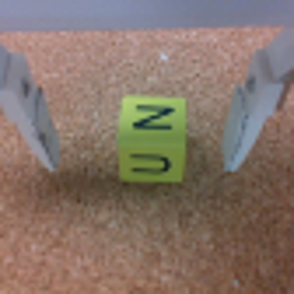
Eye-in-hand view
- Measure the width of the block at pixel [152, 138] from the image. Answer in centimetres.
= 3.3
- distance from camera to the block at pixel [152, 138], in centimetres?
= 18.1
